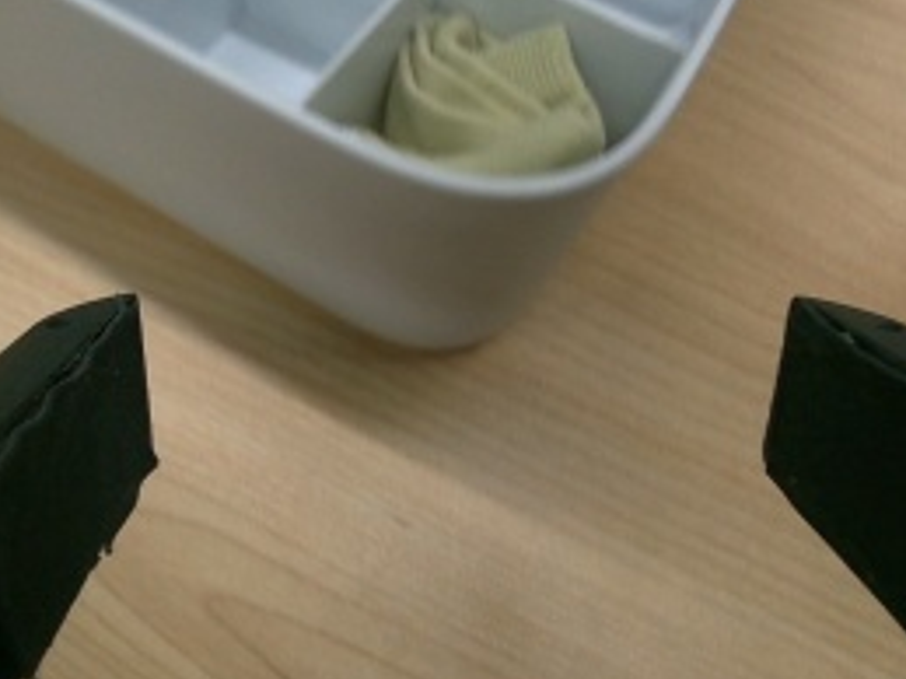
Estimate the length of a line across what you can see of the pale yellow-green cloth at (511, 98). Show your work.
True size ≈ 4.5 cm
Edges: (395, 85), (596, 108)
Size in the image = √((596 - 395)² + (108 - 85)²) = 202 px
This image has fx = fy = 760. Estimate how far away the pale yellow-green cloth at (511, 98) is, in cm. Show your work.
Distance = focal length · true size / size in the image = 760 · 4.5 / 202 = 16.9 cm
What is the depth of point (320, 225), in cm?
14.5
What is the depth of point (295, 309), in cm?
18.8
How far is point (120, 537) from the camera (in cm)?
16.1
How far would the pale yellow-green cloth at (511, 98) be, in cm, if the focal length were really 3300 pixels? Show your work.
Distance = focal length · true size / size in the image = 3300 · 4.5 / 202 = 73.5 cm
